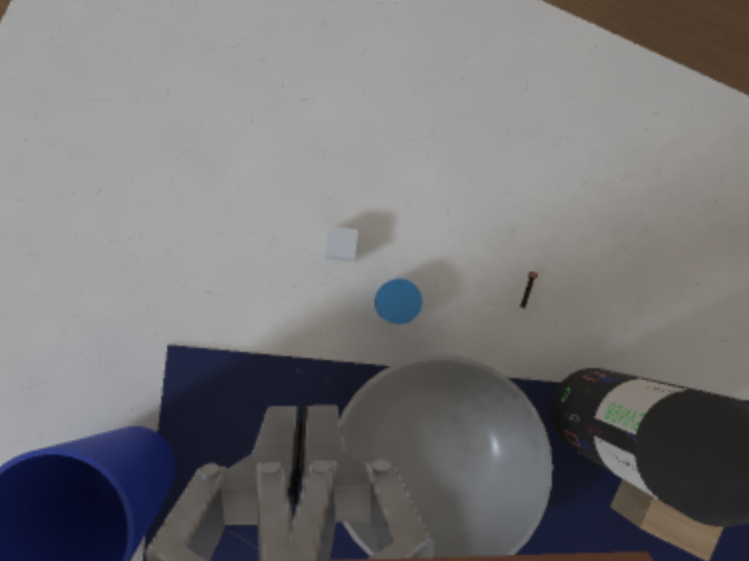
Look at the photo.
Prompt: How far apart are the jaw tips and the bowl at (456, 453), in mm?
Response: 244 mm.

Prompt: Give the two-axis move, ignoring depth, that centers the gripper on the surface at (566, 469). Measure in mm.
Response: 173 mm to the right and 156 mm down.

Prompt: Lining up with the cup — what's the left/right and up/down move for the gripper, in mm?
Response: 155 mm to the left and 152 mm down.

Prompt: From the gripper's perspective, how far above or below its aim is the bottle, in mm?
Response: 55 mm down.

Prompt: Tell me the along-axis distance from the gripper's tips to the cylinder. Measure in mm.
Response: 200 mm.

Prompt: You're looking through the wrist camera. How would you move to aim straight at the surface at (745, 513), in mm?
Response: 182 mm to the right and 71 mm down.

